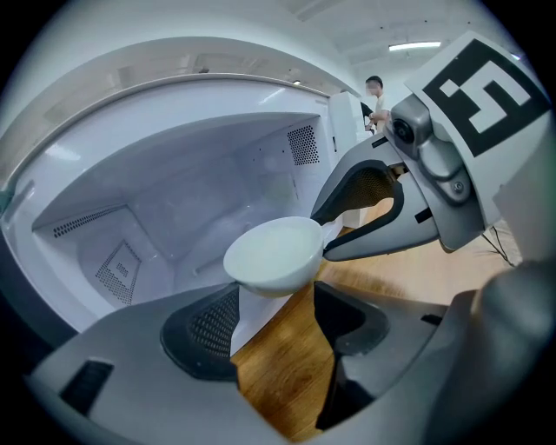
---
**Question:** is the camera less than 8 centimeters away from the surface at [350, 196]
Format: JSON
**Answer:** {"result": false}

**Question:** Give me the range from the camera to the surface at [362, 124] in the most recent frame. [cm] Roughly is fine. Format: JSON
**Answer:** {"result_cm": 18}

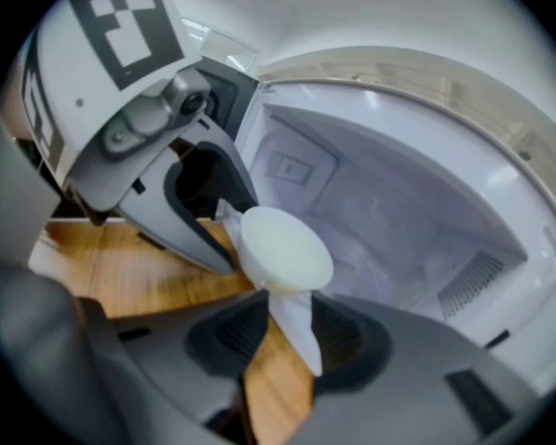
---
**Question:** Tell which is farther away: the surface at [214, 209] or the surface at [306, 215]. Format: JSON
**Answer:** {"result": "surface at [306, 215]"}

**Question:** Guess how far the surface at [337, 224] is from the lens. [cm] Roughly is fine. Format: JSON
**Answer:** {"result_cm": 36}

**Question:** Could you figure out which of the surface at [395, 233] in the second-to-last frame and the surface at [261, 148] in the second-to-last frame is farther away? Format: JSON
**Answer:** {"result": "surface at [261, 148] in the second-to-last frame"}

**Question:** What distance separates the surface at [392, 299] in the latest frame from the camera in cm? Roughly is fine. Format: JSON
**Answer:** {"result_cm": 15}

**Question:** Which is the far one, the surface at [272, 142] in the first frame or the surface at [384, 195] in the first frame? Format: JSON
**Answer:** {"result": "surface at [272, 142] in the first frame"}

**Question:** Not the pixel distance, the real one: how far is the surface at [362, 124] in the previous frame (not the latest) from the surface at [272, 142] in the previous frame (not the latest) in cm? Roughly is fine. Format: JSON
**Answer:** {"result_cm": 17}

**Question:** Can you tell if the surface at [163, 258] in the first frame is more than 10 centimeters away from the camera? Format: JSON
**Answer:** {"result": true}

